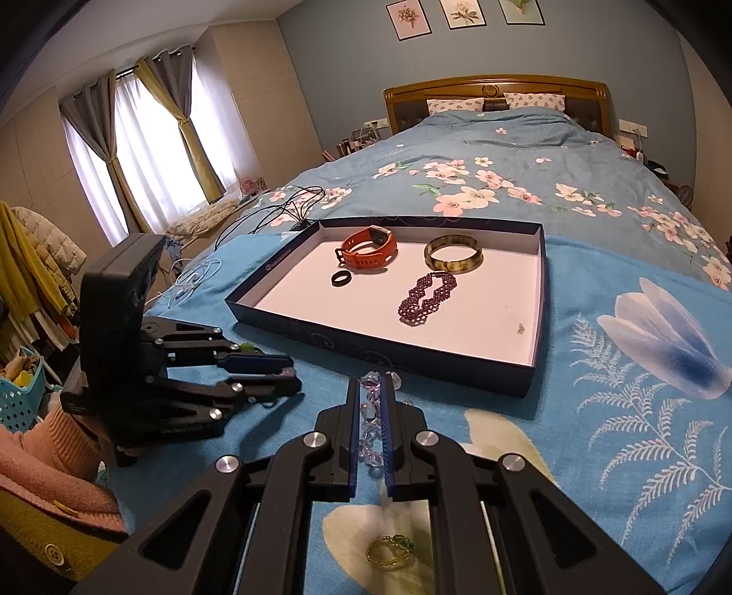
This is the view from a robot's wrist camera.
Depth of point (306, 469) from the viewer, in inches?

Roughly 2.6 inches.

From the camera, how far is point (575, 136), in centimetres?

That's 99.7 centimetres.

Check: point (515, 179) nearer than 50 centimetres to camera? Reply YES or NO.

NO

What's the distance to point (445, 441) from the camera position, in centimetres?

7.6 centimetres from the camera.

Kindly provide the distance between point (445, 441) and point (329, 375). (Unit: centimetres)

14.3 centimetres

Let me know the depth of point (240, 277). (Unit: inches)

14.9 inches, roughly.

